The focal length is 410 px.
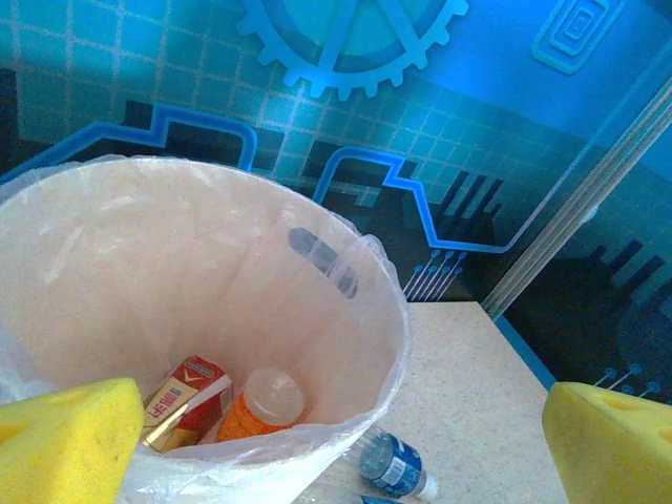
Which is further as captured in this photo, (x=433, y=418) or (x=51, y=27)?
(x=433, y=418)

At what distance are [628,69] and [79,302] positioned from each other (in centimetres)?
80.4

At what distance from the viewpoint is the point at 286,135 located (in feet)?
1.637

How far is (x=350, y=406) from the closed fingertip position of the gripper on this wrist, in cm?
23.1

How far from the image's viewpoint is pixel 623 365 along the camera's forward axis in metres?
0.736

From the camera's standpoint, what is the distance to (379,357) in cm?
29.4

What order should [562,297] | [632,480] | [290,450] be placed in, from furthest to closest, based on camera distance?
[562,297]
[290,450]
[632,480]

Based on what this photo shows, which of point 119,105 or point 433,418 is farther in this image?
point 433,418

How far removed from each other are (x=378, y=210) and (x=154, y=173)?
37.8cm

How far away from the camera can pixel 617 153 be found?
2.421 feet

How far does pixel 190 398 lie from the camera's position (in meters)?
0.415

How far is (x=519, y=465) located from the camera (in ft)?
2.021

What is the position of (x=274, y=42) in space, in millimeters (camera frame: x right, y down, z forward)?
(-64, -218, 424)

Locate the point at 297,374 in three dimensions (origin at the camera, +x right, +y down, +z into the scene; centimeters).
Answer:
(-3.7, 12.0, 39.9)

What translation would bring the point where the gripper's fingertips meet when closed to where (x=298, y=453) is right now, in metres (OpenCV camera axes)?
(-0.018, 0.058, 0.092)

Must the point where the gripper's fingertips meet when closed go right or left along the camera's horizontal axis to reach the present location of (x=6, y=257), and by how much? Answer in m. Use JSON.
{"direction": "left", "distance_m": 0.188}

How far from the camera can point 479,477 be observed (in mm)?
572

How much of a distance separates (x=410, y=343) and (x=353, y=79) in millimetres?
340

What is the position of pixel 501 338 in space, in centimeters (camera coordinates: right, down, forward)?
(35.0, 18.5, 86.2)

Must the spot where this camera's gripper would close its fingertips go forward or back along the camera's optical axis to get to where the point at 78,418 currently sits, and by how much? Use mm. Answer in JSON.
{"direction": "back", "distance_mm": 20}

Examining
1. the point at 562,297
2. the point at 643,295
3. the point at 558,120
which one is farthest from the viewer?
the point at 562,297

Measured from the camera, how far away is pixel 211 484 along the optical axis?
0.165 meters

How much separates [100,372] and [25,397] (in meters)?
0.284

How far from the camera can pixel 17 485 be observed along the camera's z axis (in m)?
0.061

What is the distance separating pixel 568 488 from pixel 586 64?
686 mm

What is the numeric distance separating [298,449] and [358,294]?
0.551 ft
